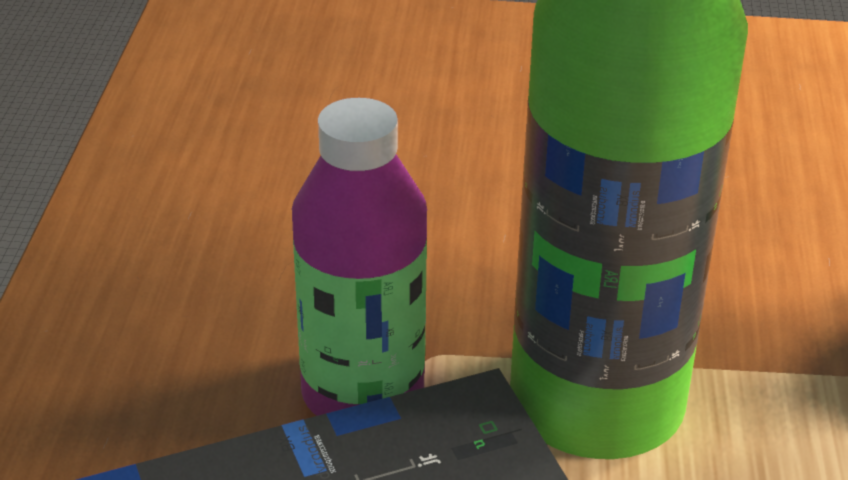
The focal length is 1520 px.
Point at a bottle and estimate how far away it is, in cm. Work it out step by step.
Pixel: (359, 263)
Opposite edges: (294, 257), (426, 257)
Apparent span = 426 − 294 = 132 px
Actual span ≈ 5.2 cm
Distance from the camera = focal length × actual span / apparent span = 1520 × 5.2 / 132 = 59.9 cm
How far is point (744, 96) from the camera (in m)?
0.846
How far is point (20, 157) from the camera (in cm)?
204.8
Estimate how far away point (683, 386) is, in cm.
62.5
